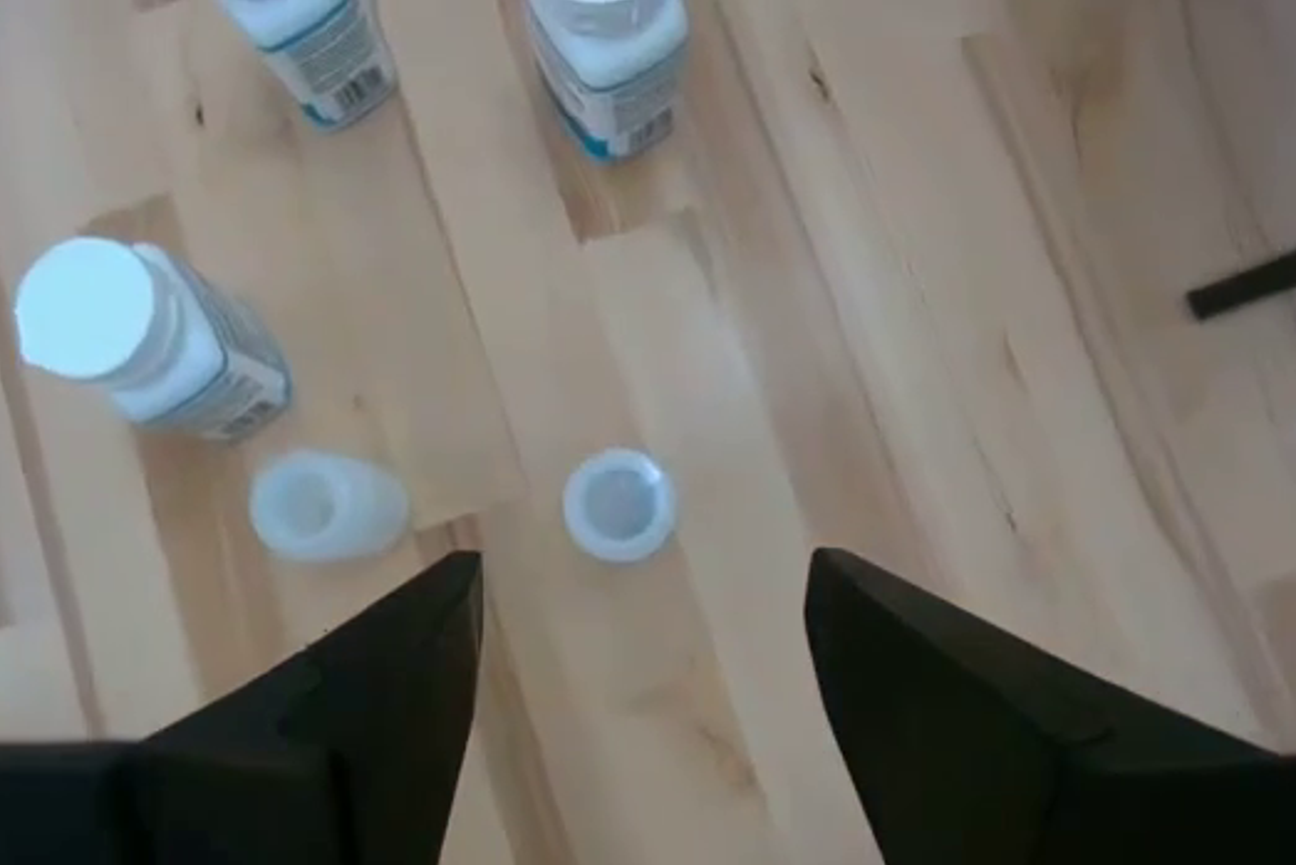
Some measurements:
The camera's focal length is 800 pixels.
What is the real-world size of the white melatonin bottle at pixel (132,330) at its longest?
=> about 8.7 centimeters
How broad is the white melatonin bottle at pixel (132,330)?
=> about 4.8 centimeters
